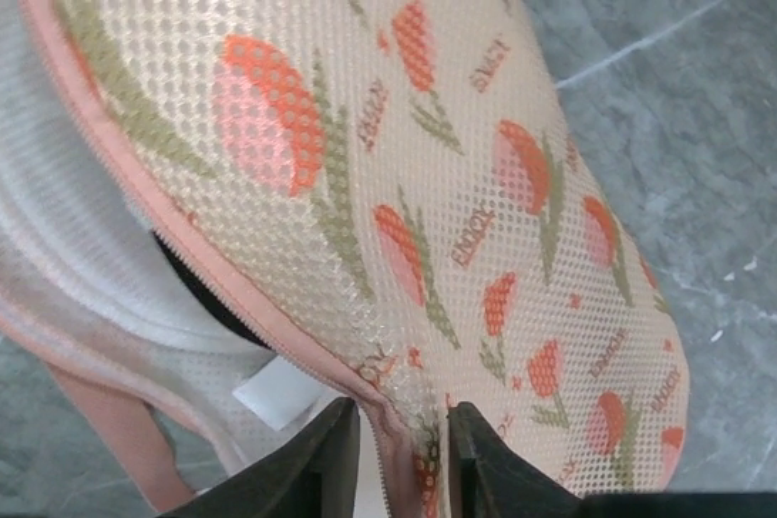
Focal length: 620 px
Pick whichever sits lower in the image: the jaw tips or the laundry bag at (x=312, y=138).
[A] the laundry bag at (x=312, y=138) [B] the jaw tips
[B] the jaw tips
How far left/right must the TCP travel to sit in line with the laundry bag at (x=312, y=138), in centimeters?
Left by 1.9 cm.
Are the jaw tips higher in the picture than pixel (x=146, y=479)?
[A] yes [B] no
[A] yes
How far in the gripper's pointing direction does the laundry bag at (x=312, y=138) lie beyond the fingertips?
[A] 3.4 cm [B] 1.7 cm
[A] 3.4 cm
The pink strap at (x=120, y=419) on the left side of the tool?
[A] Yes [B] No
[A] Yes
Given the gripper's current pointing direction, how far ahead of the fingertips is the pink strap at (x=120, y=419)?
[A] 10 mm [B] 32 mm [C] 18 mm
[B] 32 mm
